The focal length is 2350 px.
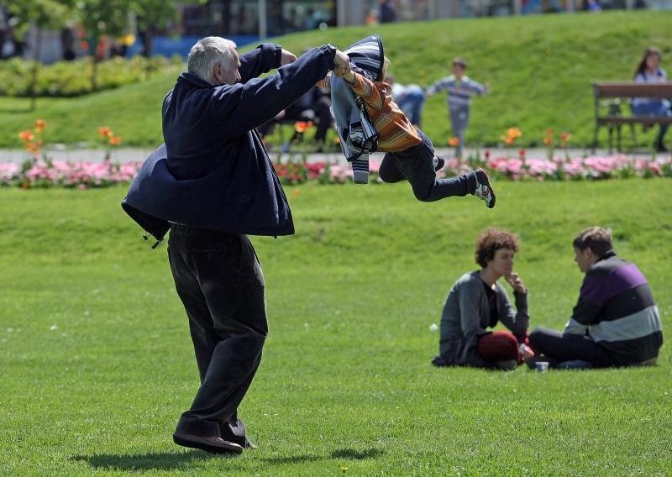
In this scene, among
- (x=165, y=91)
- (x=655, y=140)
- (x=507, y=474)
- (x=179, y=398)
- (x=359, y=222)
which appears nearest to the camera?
(x=507, y=474)

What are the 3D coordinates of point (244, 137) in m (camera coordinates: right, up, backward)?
(-0.44, 0.49, -11.38)

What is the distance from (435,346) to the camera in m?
20.1

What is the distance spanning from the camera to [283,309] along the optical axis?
23.8 meters

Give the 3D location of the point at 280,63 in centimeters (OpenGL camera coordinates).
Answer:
(-30, 94, -1266)

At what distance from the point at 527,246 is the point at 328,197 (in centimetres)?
424

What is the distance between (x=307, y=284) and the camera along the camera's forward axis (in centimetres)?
2706

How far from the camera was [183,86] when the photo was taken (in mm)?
11303

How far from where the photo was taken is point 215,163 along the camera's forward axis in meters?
11.2

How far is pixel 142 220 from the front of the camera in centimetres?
1172

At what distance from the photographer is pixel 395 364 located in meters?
18.4

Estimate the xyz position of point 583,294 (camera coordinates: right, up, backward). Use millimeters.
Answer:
(1866, -421, -17748)

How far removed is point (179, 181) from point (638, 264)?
57.1 feet

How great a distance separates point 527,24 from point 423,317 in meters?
35.0

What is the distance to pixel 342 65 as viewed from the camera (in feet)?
37.4

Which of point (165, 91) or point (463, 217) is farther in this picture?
point (165, 91)

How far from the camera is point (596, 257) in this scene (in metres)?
17.8

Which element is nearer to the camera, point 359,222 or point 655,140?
point 359,222

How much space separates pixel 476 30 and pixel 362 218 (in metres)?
26.7

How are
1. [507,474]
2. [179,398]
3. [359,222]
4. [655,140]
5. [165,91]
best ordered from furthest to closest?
1. [165,91]
2. [655,140]
3. [359,222]
4. [179,398]
5. [507,474]

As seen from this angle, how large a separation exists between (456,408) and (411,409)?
28cm

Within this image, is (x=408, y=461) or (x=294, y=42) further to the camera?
(x=294, y=42)

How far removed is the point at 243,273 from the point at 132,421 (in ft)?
8.41
